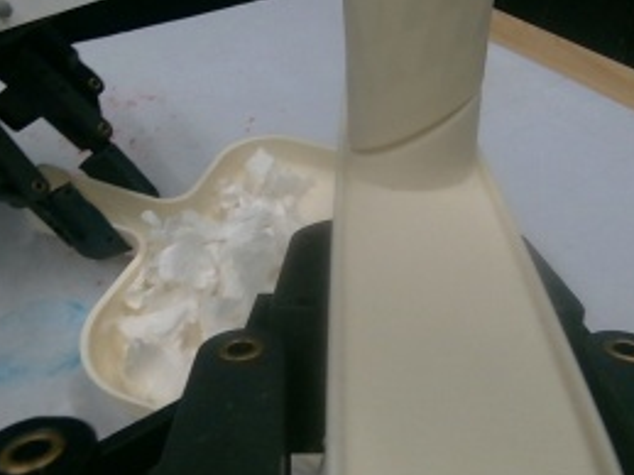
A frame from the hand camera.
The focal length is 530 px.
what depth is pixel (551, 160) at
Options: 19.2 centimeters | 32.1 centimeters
32.1 centimeters

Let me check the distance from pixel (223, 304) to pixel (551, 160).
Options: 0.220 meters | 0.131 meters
0.220 meters

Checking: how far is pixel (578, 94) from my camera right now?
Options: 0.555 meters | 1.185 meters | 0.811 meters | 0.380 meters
0.380 meters

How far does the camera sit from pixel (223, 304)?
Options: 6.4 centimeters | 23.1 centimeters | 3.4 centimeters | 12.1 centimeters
23.1 centimeters

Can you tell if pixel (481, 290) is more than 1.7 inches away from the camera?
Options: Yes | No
Yes

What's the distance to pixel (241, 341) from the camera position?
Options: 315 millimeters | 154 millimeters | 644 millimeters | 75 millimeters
75 millimeters

